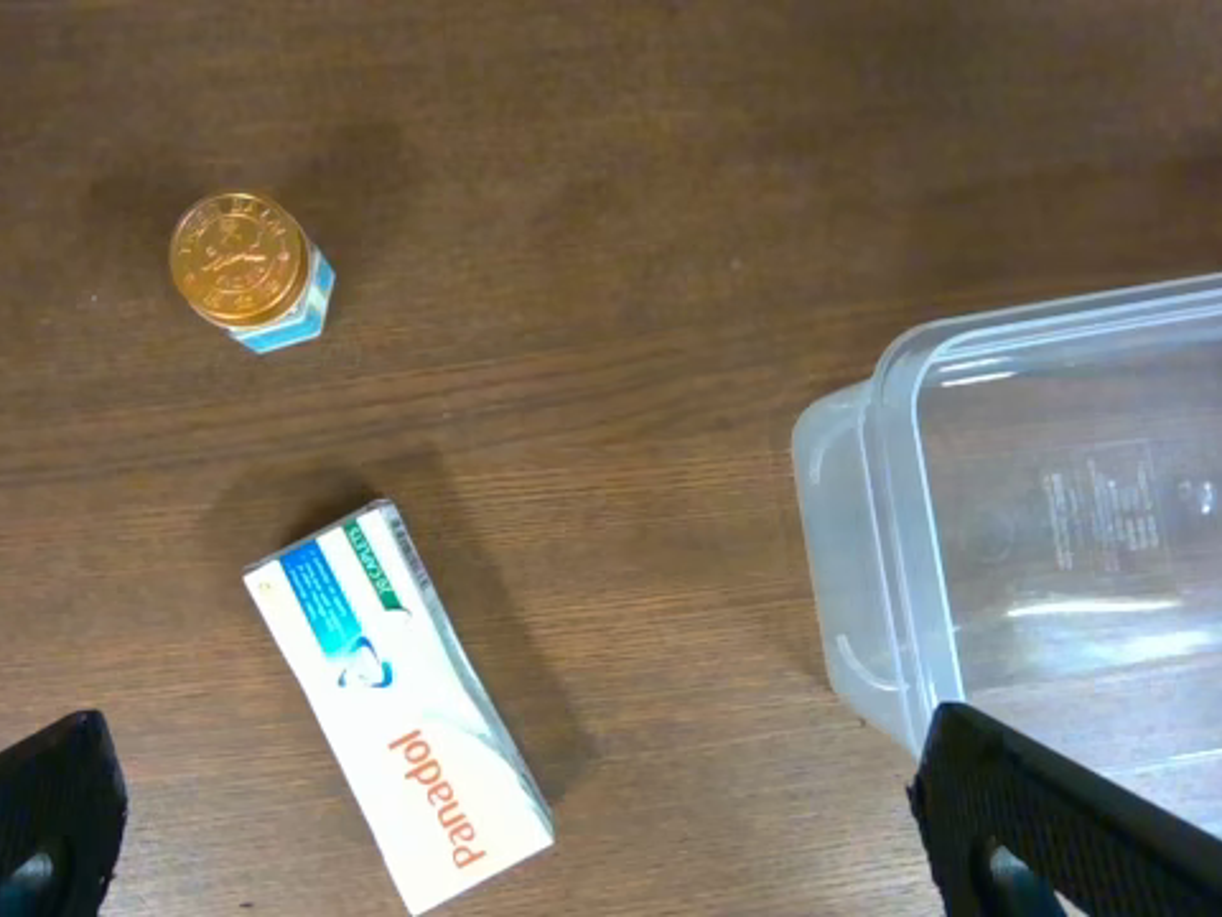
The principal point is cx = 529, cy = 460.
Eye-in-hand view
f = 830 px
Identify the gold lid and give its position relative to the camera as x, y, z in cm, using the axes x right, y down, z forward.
(-8.4, -6.1, 24.1)
